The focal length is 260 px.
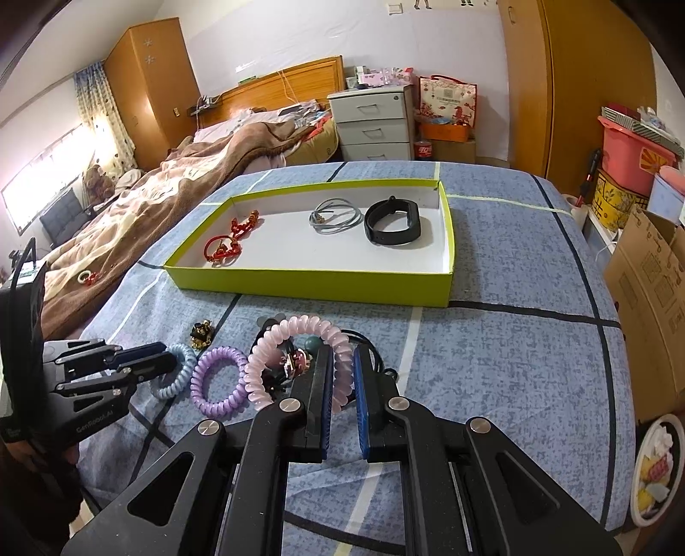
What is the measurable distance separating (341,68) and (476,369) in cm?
182.7

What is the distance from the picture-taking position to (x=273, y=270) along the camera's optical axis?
0.624 ft

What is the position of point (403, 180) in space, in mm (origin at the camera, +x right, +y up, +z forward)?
(68, 116, 264)

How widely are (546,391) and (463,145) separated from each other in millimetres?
1569

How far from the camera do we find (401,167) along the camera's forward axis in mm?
358

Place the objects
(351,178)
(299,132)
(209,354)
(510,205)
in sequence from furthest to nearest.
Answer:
(299,132) > (351,178) > (510,205) > (209,354)

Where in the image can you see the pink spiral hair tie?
[300, 355]

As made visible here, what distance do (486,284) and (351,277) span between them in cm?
10.7

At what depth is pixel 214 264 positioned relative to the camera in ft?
0.898

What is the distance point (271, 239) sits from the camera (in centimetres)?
28.2

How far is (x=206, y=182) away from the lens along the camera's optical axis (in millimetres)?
746

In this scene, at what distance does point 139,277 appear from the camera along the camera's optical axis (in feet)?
0.967

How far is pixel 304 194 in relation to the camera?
0.306m

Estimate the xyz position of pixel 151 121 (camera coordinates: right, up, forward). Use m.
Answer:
(-1.635, 1.433, 1.488)

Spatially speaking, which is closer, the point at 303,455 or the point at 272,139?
the point at 303,455

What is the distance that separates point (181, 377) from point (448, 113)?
5.458 feet

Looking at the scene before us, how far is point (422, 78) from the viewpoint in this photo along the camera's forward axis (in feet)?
3.647

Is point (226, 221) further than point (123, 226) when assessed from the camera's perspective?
No
